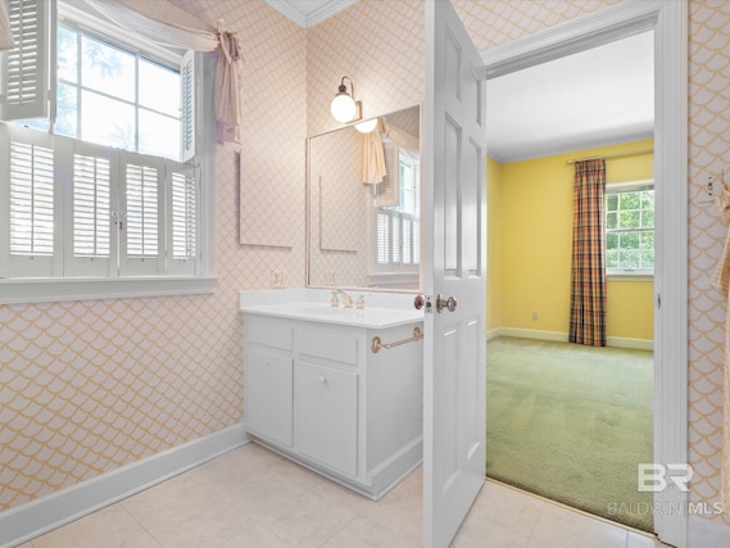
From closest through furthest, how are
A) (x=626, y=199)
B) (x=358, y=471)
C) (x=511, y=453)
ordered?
(x=358, y=471) < (x=511, y=453) < (x=626, y=199)

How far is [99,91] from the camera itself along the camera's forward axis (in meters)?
1.75

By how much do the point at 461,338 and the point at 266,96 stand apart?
6.29 ft

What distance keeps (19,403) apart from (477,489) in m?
2.02

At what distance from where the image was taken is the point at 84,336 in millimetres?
1658

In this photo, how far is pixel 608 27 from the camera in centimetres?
160

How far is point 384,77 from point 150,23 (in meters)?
1.26

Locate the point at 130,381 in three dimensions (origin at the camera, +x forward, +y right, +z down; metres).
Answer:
(1.81, -1.15, 0.53)

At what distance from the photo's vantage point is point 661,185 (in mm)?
1507

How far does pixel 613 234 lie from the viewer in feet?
16.8

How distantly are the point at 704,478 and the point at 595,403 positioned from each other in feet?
5.36

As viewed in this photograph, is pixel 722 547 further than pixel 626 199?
No

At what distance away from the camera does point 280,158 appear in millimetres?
2484

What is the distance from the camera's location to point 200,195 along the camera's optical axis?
2081 millimetres

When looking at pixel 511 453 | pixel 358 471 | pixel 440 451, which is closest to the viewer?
pixel 440 451

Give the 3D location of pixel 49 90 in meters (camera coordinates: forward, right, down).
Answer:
(1.49, -1.29, -0.75)

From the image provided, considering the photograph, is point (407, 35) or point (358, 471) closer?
point (358, 471)

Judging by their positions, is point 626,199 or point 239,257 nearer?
point 239,257

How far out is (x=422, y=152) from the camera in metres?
2.16

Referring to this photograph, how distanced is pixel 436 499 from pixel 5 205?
2.00m

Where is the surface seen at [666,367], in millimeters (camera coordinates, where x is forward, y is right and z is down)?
(1496, 1175, 366)

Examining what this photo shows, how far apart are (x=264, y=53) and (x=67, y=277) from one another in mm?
1754

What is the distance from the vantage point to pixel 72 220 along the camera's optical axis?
5.32 feet
